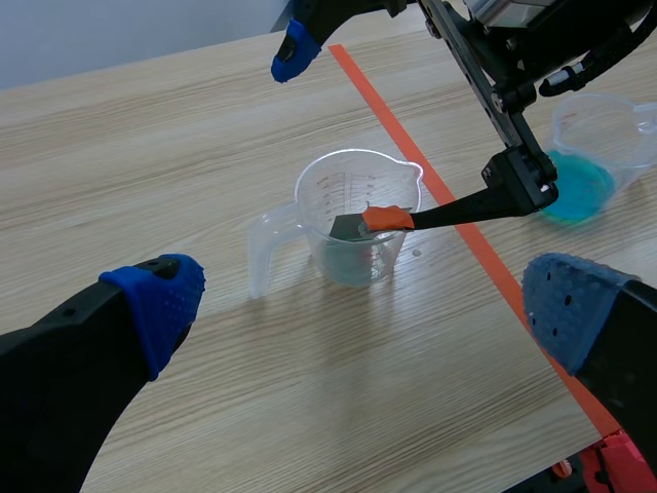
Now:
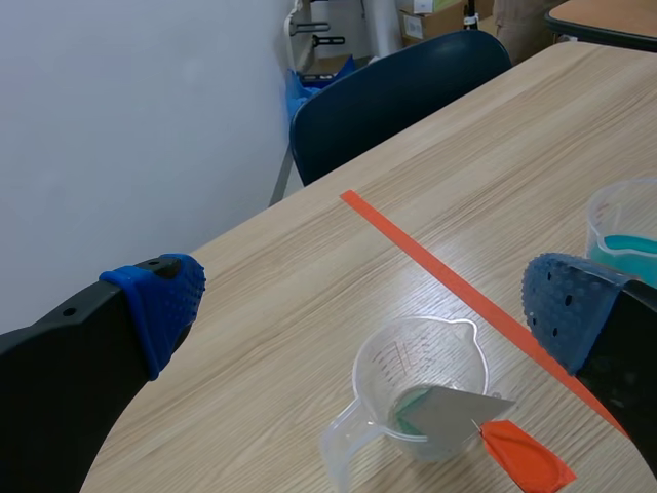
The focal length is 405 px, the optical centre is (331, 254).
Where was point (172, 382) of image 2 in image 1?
[112, 171]
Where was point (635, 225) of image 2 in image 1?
[589, 145]
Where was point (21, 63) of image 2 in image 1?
out of view
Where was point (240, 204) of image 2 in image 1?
hidden
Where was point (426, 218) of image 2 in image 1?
[406, 92]
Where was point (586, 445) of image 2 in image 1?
[476, 303]
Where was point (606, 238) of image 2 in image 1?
[564, 150]
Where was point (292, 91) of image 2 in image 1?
out of view
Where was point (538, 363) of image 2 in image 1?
[462, 236]
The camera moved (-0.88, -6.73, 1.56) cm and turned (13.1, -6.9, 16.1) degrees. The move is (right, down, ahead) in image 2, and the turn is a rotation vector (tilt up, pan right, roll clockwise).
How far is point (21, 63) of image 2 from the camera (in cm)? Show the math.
Match in image 1: out of view, so can't triangulate
Depth: about 70.8 cm
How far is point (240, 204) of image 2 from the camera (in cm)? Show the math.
Match in image 1: hidden, so can't triangulate
Depth: about 147.5 cm
